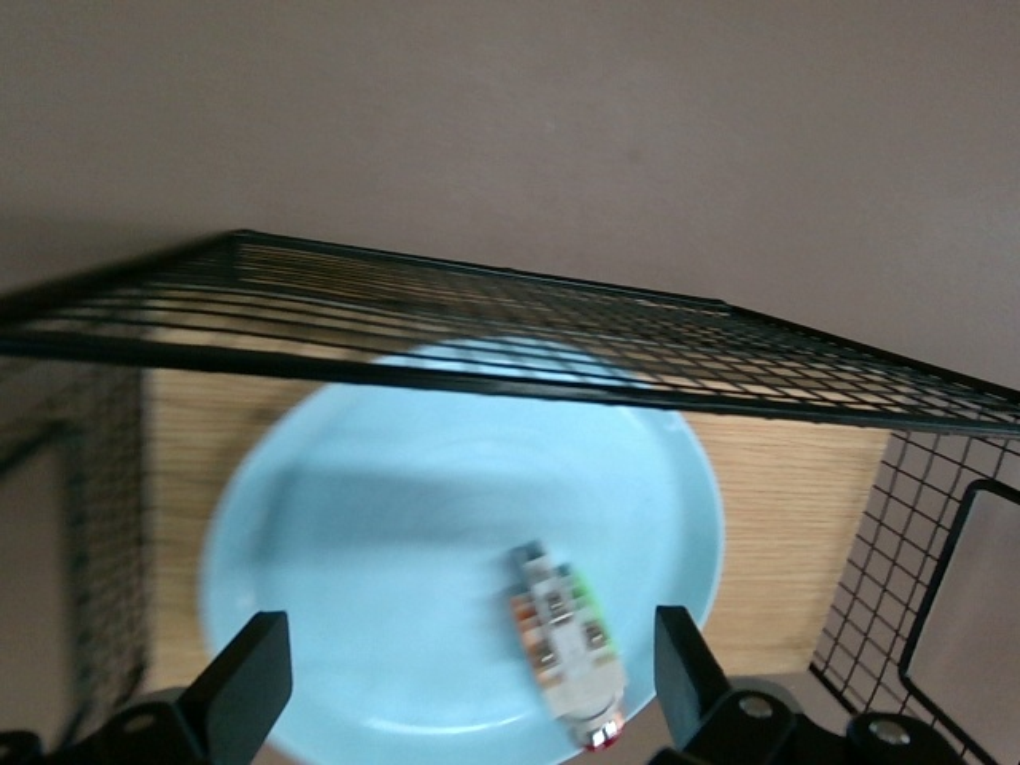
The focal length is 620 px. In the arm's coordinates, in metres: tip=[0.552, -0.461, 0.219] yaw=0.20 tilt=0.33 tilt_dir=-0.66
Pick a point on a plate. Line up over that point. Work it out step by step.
Plate: at (376, 510)
Where the gripper would land: (445, 497)
Error right in the image ≈ -0.025 m
Error up in the image ≈ -0.001 m
Image right, in the arm's axes = (cos(yaw), sin(yaw)) = (cos(0.20), sin(0.20)) = (0.980, 0.199)
Image up, in the arm's axes = (-sin(yaw), cos(yaw)) = (-0.199, 0.980)
Move = error right × image right + error up × image up = -0.025 × (0.980, 0.199) + (-0.001) × (-0.199, 0.980) = (-0.024, -0.006) m
Target = tip + move = (0.552, -0.461) + (-0.024, -0.006) = (0.528, -0.467) m
Length of the move = √((-0.024)² + (-0.006)²) = 0.025 m
Lined up to begin with (within 0.02 m)? 0.025 ≥ 0.02, so no
